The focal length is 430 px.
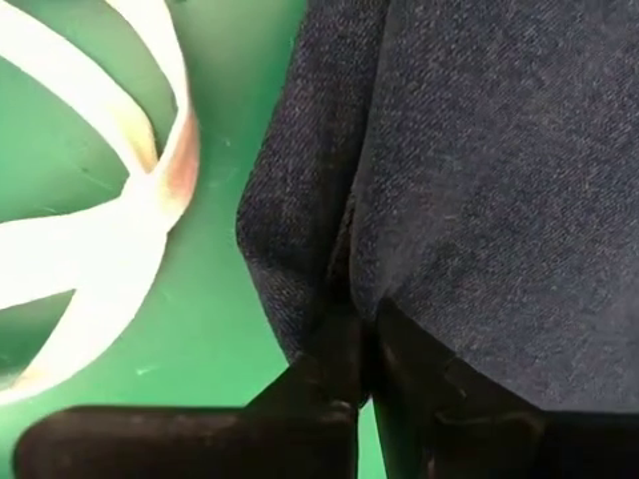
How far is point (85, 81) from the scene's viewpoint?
120mm

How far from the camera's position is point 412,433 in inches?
2.55

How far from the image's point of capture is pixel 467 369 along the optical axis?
6.9 cm

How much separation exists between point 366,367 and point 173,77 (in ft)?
0.319

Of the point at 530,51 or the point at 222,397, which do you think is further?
the point at 222,397

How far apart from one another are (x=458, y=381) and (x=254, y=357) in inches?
4.59

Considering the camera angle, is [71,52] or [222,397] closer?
[71,52]

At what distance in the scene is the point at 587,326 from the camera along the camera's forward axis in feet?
0.499

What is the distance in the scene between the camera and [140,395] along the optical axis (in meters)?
0.164

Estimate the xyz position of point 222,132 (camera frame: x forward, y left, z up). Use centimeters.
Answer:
(13.4, 3.0, 3.3)

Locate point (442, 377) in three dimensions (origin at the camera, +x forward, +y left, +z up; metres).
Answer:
(0.066, -0.019, -0.021)

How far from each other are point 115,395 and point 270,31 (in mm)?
142

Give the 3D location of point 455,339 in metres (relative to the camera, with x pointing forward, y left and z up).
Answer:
(0.140, -0.044, -0.033)

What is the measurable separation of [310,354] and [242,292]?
0.285ft

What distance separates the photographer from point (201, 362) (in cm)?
16.4

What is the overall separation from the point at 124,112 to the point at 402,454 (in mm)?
115

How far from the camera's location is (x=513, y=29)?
0.385ft

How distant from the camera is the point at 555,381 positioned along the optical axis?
158 millimetres

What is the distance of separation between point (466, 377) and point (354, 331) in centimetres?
2.4

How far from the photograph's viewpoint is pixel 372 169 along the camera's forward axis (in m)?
0.114
